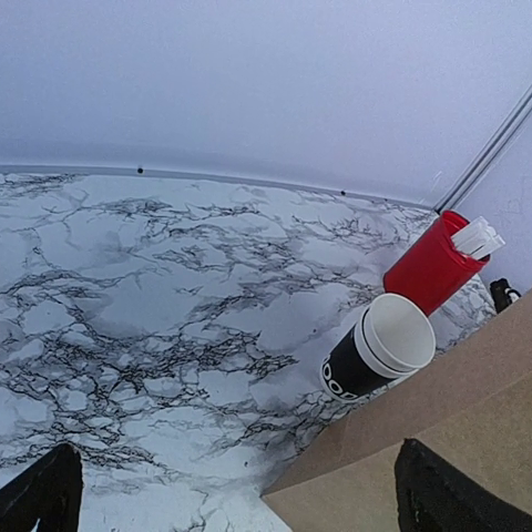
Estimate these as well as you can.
(1) Sideways move to line up with the black paper cup @ 390,343, please.
Solution: right: 15.9 cm
(2) How much farther forward along the gripper's pointing direction is the black paper cup @ 390,343 than the fingertips?
Solution: 23.2 cm
